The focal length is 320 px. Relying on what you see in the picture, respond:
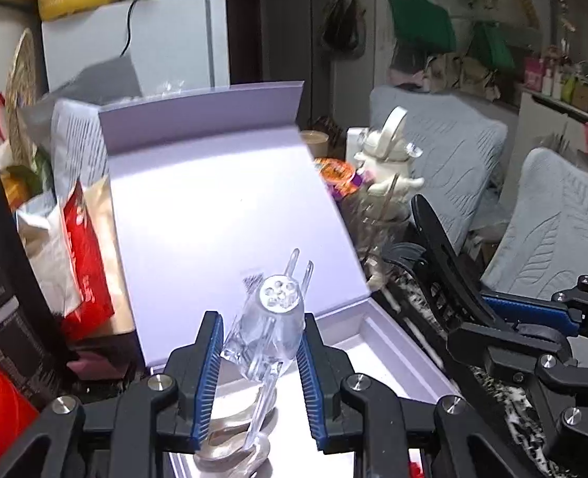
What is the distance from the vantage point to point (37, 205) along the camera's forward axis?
1.100 ft

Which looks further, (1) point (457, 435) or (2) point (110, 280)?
(2) point (110, 280)

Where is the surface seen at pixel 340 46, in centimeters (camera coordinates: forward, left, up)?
(186.1, -34.4, 127.2)

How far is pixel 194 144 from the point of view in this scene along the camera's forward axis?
32.4 centimetres

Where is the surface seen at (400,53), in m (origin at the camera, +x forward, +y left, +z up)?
(1.586, -0.652, 1.071)

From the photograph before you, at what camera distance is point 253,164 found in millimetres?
334

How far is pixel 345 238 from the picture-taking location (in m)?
0.334

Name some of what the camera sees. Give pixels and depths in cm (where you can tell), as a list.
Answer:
- clear plastic hair clip [268,333]
- open lavender box [392,348]: 29.3 cm

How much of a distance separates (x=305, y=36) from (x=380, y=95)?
7.766 ft

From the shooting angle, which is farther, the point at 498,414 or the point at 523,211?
the point at 523,211

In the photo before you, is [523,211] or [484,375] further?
[523,211]

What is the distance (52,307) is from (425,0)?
84.51 inches

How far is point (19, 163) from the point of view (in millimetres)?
317

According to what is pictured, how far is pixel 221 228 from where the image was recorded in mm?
297

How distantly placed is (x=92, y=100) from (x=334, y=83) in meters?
2.271

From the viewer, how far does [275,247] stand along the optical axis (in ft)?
1.004

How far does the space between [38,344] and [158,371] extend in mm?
111

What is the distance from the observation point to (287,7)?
2686mm
